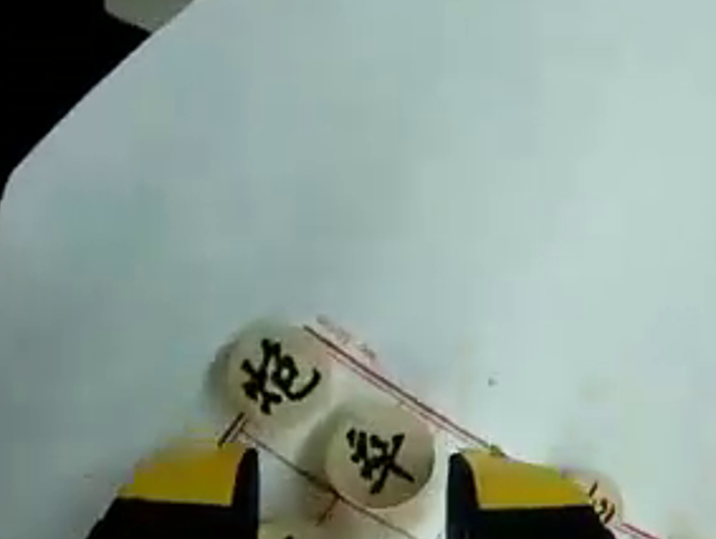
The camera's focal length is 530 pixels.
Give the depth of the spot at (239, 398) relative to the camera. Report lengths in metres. 0.124
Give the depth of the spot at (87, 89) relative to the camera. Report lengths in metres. 0.266
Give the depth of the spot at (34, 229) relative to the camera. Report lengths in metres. 0.139
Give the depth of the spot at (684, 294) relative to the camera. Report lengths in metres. 0.171
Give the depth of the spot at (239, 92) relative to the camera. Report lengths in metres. 0.164
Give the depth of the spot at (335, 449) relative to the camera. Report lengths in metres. 0.125
